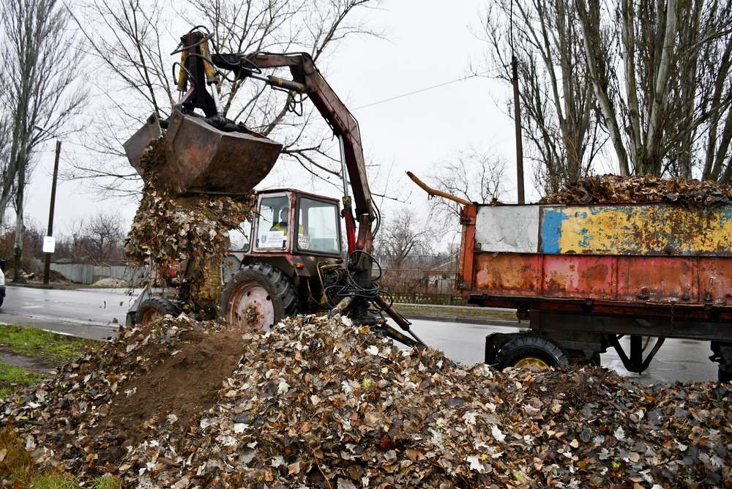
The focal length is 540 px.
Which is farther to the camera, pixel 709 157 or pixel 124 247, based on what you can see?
pixel 709 157

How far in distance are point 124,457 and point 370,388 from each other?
1.79 meters

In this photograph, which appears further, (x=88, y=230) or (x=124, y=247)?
(x=88, y=230)

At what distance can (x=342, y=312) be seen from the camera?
667cm

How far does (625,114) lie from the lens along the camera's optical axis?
11.0m

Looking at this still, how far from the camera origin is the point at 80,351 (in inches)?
304

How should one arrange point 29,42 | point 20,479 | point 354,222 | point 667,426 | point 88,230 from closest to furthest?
point 20,479, point 667,426, point 354,222, point 29,42, point 88,230

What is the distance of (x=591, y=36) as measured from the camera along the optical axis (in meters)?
10.9

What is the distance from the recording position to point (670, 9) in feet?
31.5

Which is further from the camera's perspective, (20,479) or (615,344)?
(615,344)

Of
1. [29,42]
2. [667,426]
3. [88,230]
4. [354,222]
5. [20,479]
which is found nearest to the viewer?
[20,479]

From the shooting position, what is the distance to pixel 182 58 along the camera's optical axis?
5.78 m

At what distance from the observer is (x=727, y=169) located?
11359 mm

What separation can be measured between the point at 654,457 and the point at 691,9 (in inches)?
349

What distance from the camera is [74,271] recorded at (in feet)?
103

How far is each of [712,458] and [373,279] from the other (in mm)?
4057

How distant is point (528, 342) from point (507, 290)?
637 millimetres

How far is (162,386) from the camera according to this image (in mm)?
4477

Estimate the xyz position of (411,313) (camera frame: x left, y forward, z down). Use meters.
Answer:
(-1.34, 16.08, 2.06)

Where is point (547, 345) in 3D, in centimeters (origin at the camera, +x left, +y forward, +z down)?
(-206, 615, 115)

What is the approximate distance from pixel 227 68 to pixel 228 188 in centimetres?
150

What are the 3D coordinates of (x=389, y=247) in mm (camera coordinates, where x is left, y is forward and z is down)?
(-1559, 35406, 216)

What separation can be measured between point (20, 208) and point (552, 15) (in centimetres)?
2485
